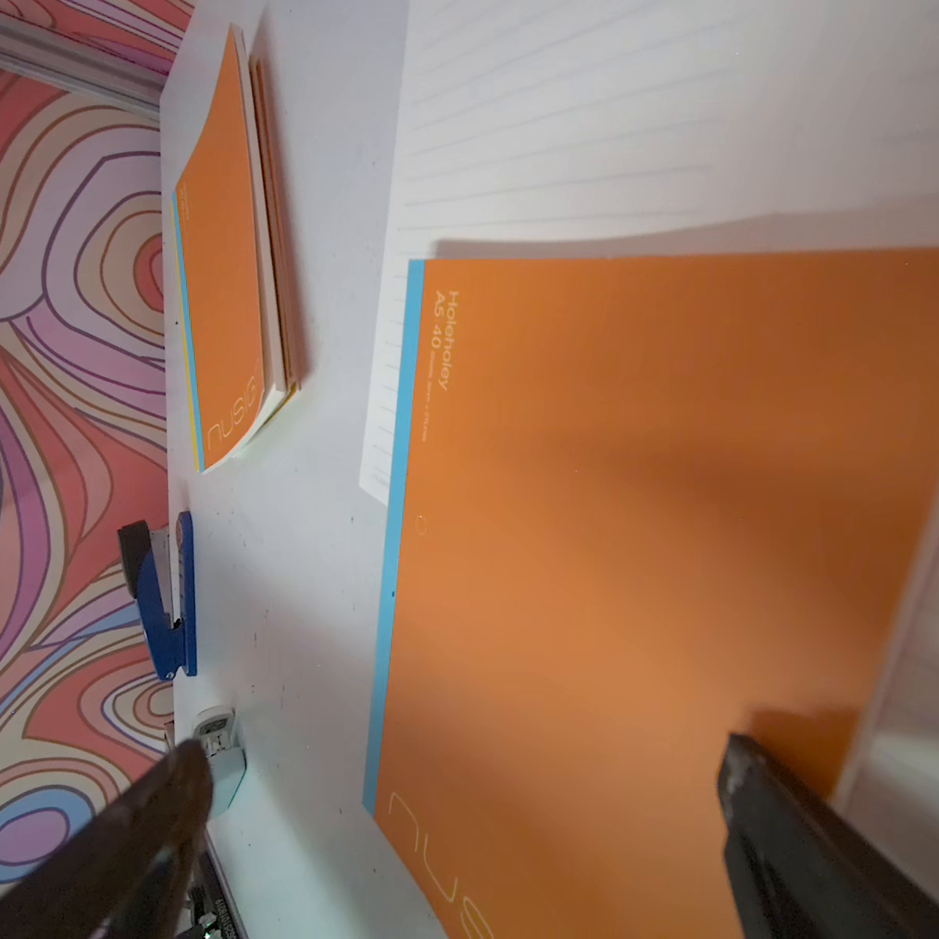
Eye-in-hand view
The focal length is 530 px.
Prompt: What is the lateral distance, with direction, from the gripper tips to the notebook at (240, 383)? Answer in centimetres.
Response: 14.5cm left

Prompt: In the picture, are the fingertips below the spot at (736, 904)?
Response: no

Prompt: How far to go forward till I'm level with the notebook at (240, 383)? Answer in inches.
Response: 9.7in

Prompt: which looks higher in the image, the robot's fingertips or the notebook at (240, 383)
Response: the notebook at (240, 383)

